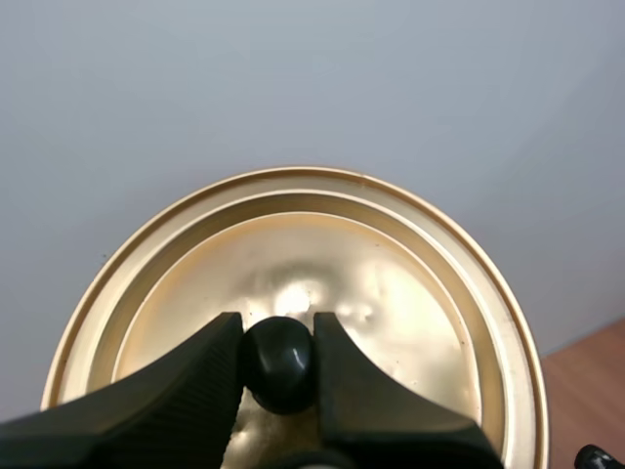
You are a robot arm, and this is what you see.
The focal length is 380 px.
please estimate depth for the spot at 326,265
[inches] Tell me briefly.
Roughly 6.1 inches.

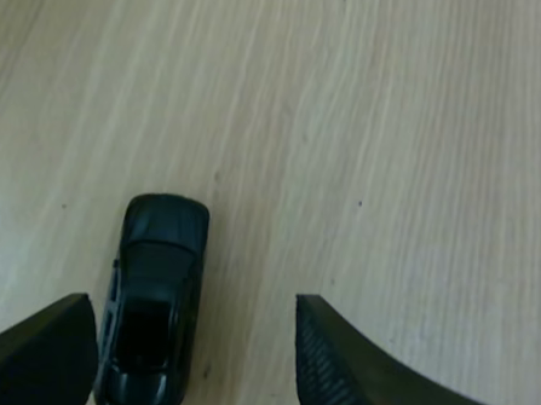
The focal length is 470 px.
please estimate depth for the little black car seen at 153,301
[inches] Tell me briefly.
Roughly 5.2 inches.

